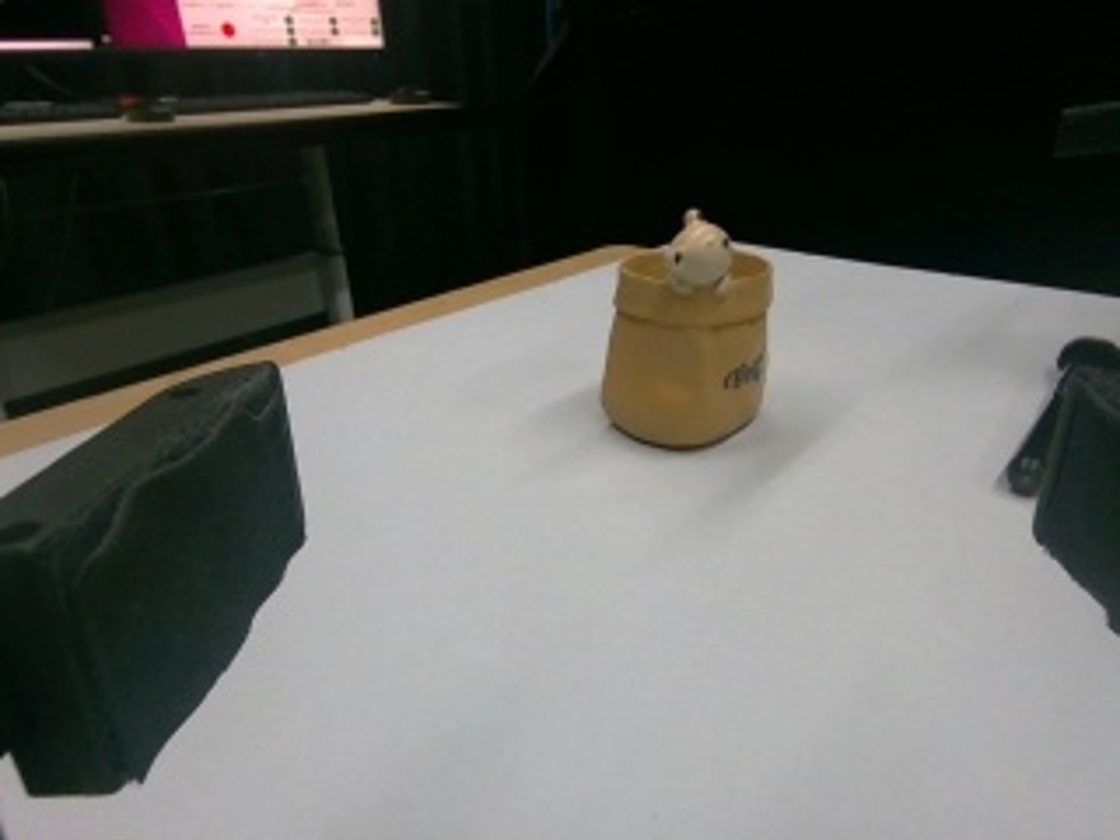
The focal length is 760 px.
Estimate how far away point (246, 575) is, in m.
0.077
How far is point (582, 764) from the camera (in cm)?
19.9
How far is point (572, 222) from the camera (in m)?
1.566
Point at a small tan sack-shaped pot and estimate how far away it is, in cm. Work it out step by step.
Location: (684, 358)
Endpoints: (678, 447), (691, 290)
Span in pixels = √((691 − 678)² + (447 − 290)²) = 158 px
Actual span ≈ 7.2 cm
Distance from the camera = focal length × actual span ÷ span in pixels = 760 × 7.2 ÷ 158 = 34.6 cm
